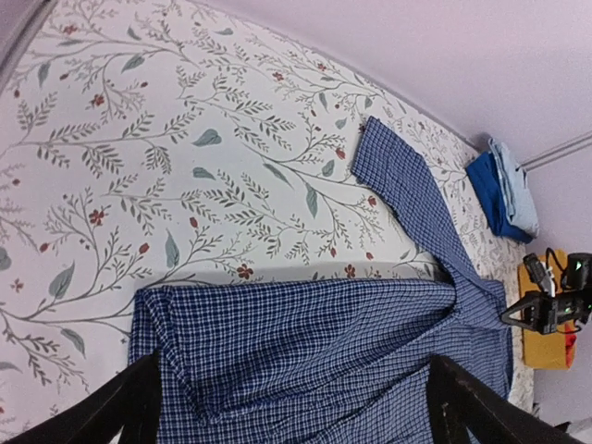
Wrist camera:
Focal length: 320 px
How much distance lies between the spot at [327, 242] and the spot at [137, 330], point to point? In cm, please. 21.2 centimetres
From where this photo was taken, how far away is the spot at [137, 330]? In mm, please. 210 millimetres
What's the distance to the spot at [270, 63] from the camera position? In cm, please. 37.4 centimetres
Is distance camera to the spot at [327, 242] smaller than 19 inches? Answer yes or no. Yes
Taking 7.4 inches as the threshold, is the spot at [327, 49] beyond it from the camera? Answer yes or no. Yes
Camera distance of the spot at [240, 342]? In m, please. 0.248 metres
